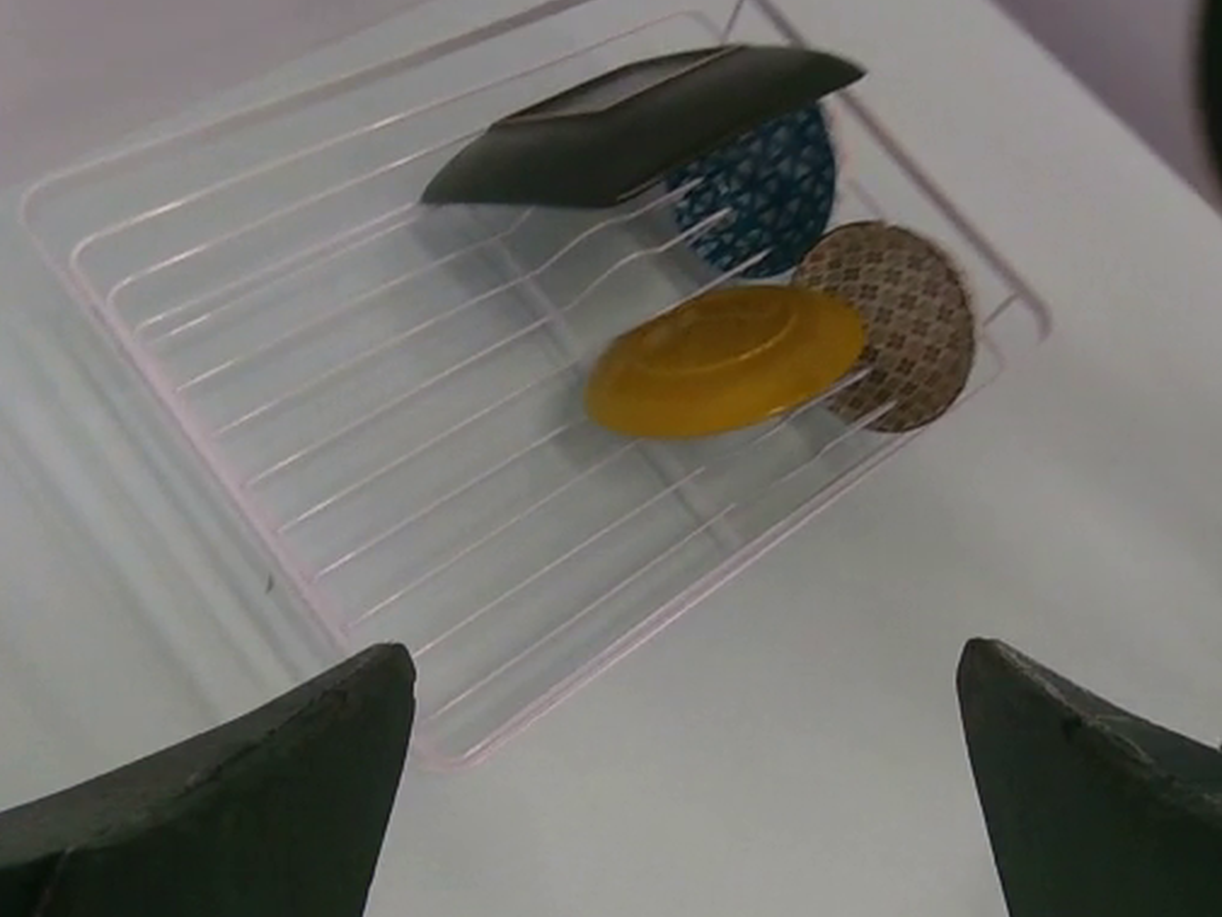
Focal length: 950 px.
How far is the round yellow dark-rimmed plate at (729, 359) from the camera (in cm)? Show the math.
Physical size ≈ 14.7 cm
Edges: (589, 412), (856, 312)
Size in the image = √((856 - 589)² + (412 - 312)²) = 285 px
Distance from the camera = focal length × physical size / size in the image = 950 × 14.7 / 285 = 49.0 cm
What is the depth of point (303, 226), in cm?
54.2
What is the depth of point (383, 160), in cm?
57.0
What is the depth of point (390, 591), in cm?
48.1
